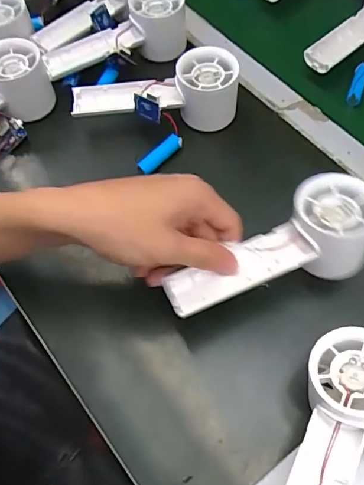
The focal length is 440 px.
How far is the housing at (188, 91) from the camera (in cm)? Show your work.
Edges: (71, 90), (236, 107)
Physical size: about 16.0 cm
Apparent size = sqrt((236 - 71)^2 + (107 - 90)^2) = 166 px
Depth = focal length * physical size / apparent size = 440 * 16.0 / 166 = 42.4 cm
